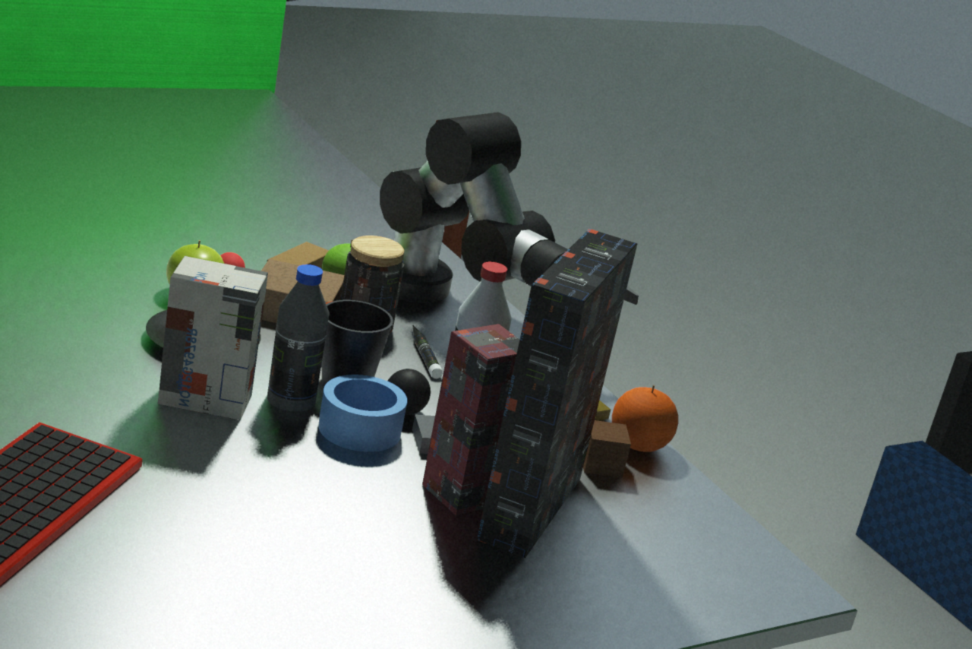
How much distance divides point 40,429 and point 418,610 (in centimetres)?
47.4

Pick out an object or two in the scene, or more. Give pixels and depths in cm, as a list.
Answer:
- jar [374, 273]: 197.8 cm

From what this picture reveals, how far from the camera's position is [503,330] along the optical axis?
5.441 ft

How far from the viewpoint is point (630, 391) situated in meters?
1.87

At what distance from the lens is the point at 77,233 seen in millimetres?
2160

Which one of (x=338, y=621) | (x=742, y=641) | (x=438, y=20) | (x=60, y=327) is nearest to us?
(x=338, y=621)

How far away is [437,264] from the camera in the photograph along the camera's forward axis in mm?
2175

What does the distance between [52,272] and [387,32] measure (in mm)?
4619

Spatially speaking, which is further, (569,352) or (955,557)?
(955,557)

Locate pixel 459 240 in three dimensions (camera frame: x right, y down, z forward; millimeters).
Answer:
(-68, -218, 3903)

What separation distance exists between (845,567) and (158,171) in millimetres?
1703

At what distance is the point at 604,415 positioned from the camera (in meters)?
1.94

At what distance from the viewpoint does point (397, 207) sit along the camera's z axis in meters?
2.12

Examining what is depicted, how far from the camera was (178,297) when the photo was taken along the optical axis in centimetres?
171.0

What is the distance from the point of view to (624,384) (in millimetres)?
3826

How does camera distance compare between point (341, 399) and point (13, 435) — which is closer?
point (13, 435)

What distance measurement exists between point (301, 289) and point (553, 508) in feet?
1.28

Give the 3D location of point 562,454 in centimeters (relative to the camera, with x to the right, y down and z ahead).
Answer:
(8.3, 14.1, 163.2)
